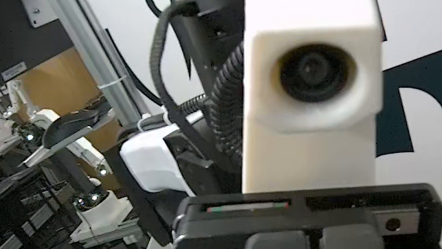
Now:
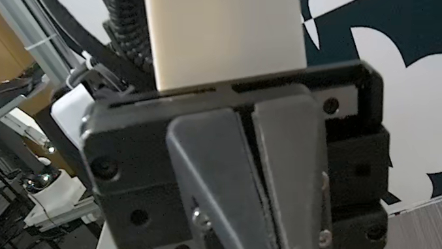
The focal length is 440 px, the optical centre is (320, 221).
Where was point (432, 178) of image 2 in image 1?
out of view
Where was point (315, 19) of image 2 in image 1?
hidden
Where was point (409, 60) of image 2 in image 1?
out of view
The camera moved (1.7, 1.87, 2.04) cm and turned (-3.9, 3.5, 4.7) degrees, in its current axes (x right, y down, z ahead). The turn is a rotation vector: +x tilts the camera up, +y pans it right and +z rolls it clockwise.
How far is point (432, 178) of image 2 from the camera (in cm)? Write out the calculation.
In image 1: out of view, so can't triangulate
Depth ≈ 74.8 cm
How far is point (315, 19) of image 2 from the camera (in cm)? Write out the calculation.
In image 1: hidden, so can't triangulate
Depth ≈ 59.4 cm
